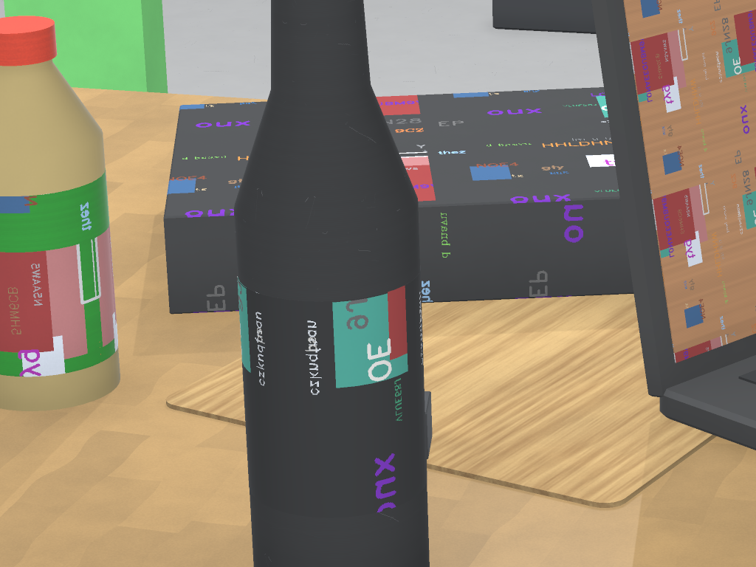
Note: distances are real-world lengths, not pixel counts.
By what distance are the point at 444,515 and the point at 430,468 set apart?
0.142 feet

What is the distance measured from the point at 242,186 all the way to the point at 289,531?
11.5 centimetres

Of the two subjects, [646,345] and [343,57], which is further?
[646,345]

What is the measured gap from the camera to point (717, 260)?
1.04 metres

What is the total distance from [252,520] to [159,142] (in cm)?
57.4

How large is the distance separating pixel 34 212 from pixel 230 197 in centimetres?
15.1

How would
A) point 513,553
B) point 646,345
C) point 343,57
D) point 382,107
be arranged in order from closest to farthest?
point 343,57
point 513,553
point 646,345
point 382,107

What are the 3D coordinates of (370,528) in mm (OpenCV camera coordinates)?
(-2, 80, 866)

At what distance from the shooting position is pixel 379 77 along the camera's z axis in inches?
162.23

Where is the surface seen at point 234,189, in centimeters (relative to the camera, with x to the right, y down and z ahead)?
(-6.4, -4.2, 118.6)

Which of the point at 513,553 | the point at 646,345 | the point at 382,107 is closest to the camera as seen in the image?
the point at 513,553

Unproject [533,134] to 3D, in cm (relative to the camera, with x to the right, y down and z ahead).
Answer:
(7.4, -7.1, 125.2)

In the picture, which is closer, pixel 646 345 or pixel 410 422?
pixel 410 422

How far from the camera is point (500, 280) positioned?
45.90 inches

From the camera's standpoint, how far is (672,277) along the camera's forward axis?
40.48 inches

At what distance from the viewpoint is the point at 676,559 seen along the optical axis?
0.92 m

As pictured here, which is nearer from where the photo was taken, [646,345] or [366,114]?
[366,114]

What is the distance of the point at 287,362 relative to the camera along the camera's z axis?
84.8cm

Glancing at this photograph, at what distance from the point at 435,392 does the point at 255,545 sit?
0.639 ft

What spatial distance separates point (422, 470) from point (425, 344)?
243 millimetres

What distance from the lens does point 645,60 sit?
1.01 metres

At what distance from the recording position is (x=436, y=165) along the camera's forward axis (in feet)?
3.97

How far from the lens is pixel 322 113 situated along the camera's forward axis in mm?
830
